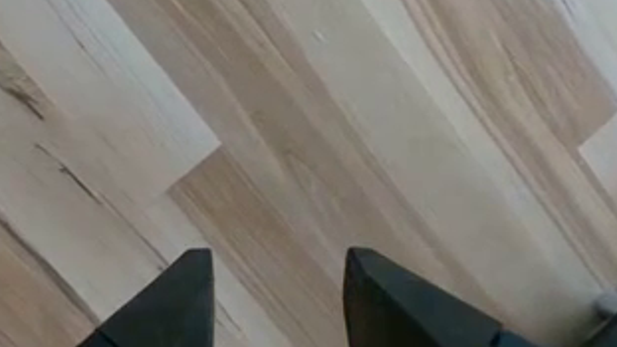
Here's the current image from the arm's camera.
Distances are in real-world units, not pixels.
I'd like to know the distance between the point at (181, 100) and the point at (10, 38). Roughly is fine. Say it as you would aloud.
seventy-three millimetres
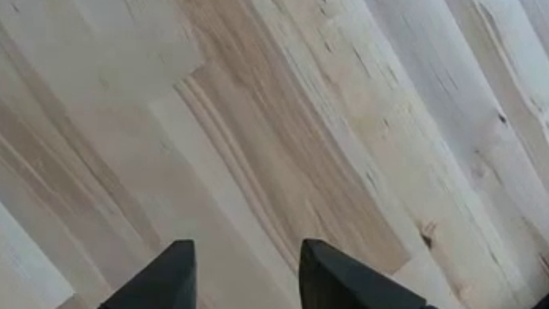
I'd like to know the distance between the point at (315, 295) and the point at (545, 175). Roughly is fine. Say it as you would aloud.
three hundred twelve millimetres
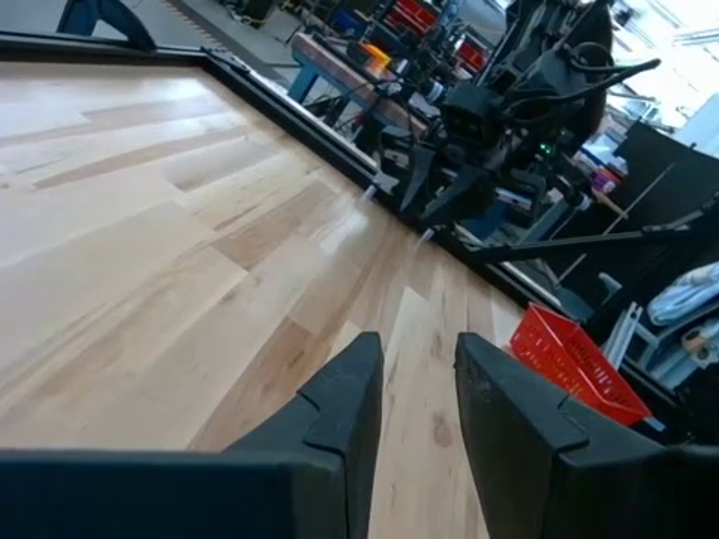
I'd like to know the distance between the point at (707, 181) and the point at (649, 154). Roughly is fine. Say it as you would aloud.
five hundred thirty-four millimetres
